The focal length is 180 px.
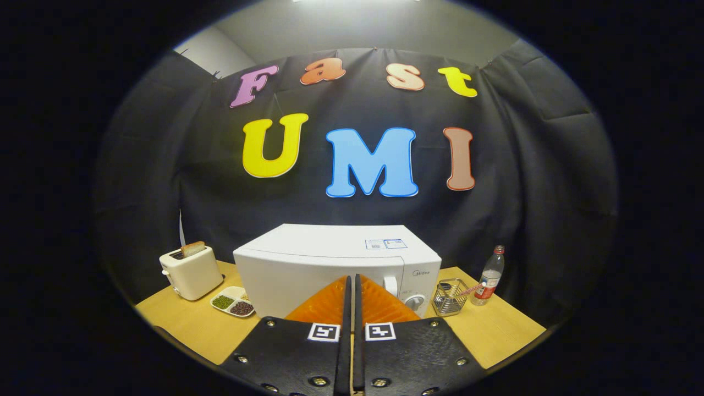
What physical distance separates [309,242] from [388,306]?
0.31 metres

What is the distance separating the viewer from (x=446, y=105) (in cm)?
62.0

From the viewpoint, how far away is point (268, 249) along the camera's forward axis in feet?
1.04

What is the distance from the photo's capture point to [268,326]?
0.199 ft

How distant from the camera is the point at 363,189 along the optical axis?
67.0cm

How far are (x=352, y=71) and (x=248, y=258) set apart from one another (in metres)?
0.96

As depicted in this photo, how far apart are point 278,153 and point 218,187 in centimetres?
35.7

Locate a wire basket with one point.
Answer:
(447, 300)

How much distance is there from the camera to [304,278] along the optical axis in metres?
0.28

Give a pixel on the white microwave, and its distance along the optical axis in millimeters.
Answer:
[330, 269], 276 millimeters

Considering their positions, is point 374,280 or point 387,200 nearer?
point 374,280

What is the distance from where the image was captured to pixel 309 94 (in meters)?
0.66

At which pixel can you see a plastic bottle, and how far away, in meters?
(489, 278), 0.337 meters

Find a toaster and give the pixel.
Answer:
[192,271]

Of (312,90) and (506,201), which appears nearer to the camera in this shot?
(506,201)

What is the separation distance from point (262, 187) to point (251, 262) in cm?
49.0

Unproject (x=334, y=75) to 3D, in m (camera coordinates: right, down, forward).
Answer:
(-0.110, -0.725, 0.653)

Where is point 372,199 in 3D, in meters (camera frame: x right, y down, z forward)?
(0.055, -0.022, 0.671)

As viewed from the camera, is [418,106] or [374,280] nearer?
[374,280]

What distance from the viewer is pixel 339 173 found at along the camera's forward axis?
2.213 feet

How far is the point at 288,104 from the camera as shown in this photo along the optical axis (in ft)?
2.19
